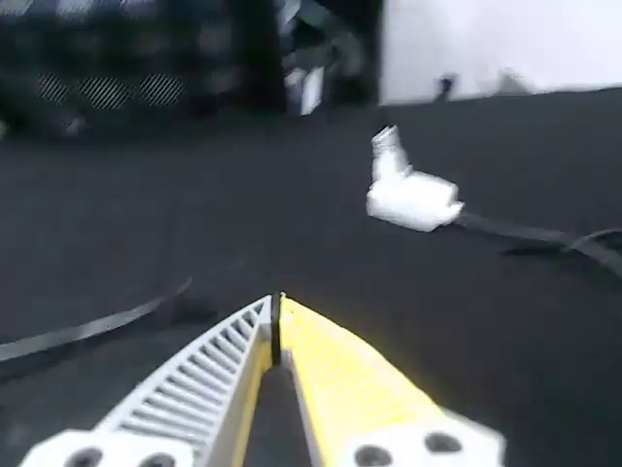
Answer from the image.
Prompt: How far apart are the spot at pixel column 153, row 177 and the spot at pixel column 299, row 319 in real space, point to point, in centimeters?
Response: 27.7

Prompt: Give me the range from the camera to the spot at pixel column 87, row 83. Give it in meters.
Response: 0.463

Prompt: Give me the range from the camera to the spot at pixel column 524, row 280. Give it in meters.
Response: 0.260

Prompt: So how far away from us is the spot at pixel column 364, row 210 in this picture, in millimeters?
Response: 315

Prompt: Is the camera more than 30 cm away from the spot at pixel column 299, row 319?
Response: nope

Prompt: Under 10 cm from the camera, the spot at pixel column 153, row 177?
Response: nope

